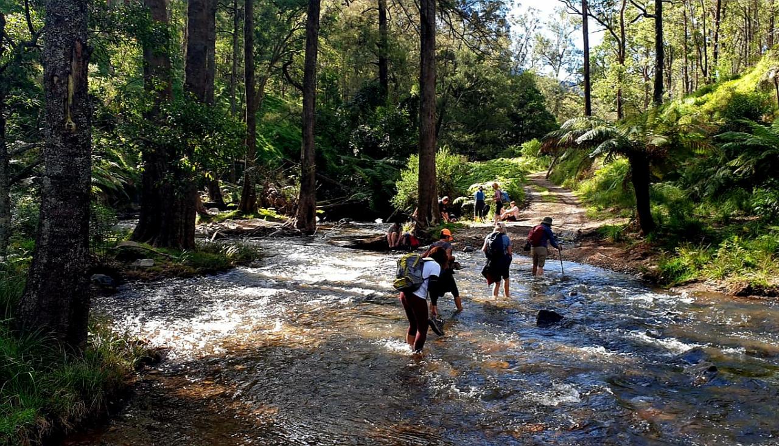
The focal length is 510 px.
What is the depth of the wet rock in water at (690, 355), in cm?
665.2
